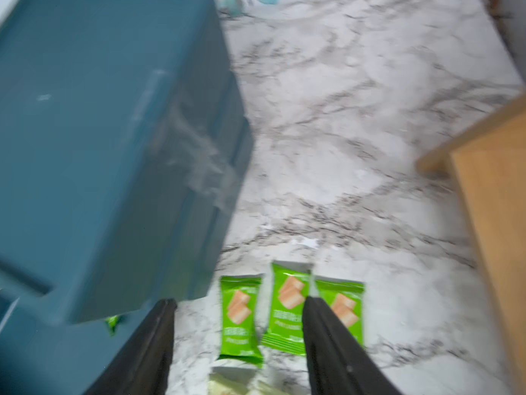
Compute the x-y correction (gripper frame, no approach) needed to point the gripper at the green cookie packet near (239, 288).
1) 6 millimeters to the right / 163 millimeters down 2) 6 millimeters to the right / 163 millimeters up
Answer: 1
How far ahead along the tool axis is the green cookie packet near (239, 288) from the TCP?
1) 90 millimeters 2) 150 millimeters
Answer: 2
